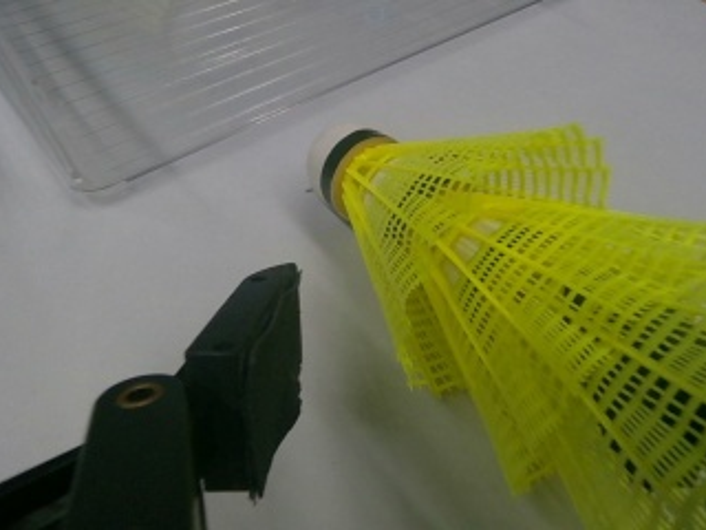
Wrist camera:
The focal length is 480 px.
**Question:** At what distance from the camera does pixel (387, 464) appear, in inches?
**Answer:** Around 4.3 inches

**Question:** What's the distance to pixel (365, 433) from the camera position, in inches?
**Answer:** Around 4.5 inches

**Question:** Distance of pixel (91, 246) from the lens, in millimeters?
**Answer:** Around 148 millimeters

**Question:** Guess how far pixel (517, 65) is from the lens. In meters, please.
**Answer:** Around 0.203 meters

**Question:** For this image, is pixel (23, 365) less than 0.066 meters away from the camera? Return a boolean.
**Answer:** False

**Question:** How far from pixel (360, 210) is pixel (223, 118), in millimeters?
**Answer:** Around 100 millimeters

